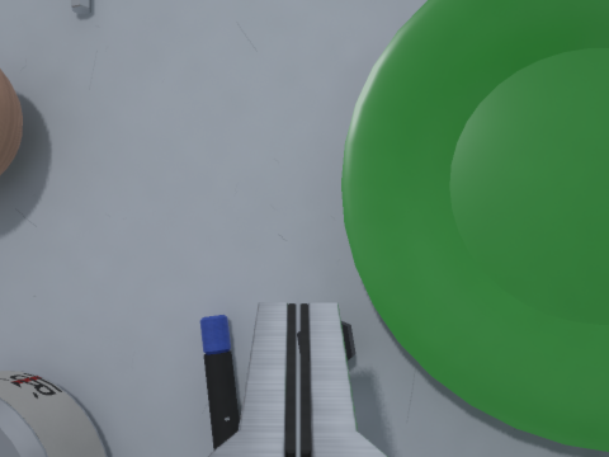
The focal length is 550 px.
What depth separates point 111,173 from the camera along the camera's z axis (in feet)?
0.661

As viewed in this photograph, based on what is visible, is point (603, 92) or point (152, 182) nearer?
point (603, 92)

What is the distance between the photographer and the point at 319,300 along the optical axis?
179 millimetres

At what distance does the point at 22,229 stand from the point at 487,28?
0.585 ft

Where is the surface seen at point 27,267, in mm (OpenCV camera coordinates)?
(-105, 15, 205)

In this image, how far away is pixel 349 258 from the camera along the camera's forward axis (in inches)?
7.03

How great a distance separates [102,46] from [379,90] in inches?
4.39

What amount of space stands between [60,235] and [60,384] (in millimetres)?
54

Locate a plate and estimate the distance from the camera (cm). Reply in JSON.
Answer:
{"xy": [536, 211], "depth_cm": 16.4}

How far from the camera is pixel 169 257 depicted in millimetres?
193

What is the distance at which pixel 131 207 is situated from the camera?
0.198 metres

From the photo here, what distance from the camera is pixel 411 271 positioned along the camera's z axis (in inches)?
6.40

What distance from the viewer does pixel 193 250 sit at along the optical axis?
0.626ft

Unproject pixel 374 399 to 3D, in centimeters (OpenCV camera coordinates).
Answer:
(2.2, 5.3, 17.2)

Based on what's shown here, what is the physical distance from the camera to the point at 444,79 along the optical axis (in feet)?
0.550

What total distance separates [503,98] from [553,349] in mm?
75

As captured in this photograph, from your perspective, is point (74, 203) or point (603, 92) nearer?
point (603, 92)
